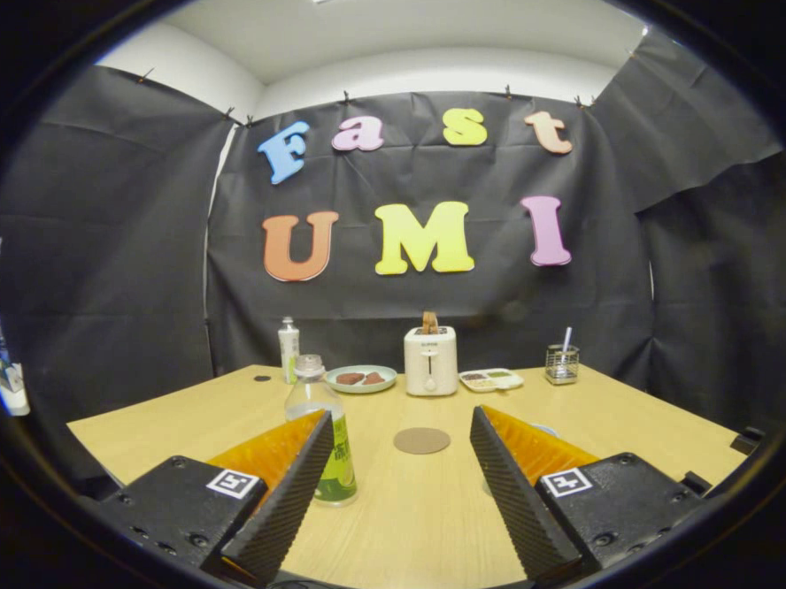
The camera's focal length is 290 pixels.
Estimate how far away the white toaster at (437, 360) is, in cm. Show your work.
Physical span ≈ 12.1 cm
Endpoints: (404, 362), (456, 360)
Apparent span = √((456 − 404)² + (362 − 360)²) = 52 px
Distance = focal length × physical span ÷ apparent span = 290 × 12.1 ÷ 52 = 67.5 cm
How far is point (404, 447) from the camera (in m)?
0.38
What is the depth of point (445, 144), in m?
1.00
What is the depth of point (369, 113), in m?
1.04
